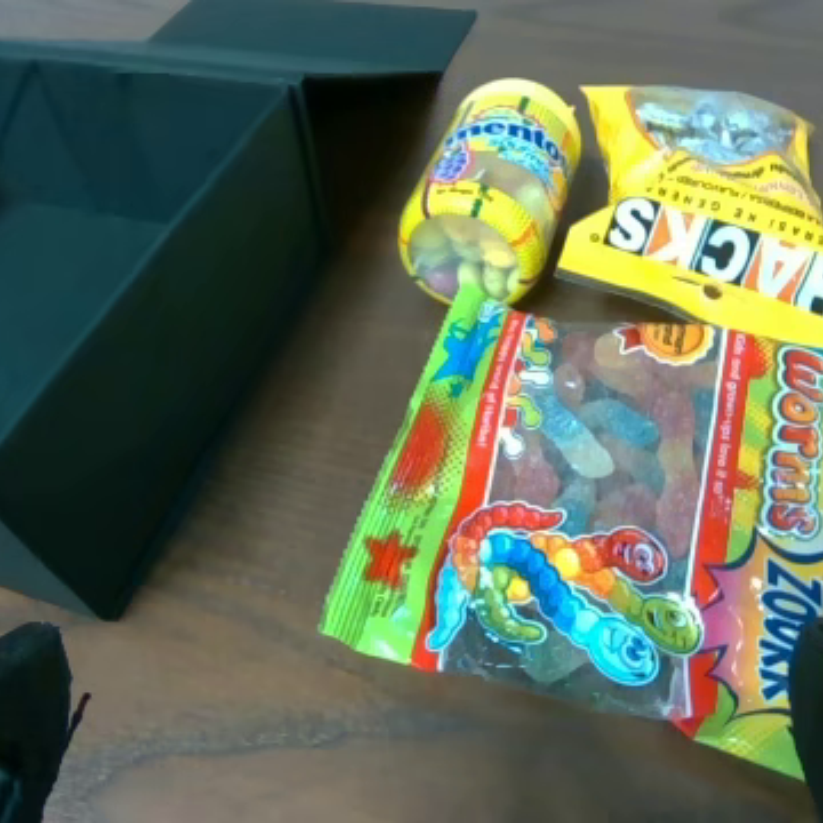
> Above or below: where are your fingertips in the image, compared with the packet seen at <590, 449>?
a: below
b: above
a
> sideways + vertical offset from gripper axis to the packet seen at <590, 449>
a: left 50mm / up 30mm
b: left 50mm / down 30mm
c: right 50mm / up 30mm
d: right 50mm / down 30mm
d
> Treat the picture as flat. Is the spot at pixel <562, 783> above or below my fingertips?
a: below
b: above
a
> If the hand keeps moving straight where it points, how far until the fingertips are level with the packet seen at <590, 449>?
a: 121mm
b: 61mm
a
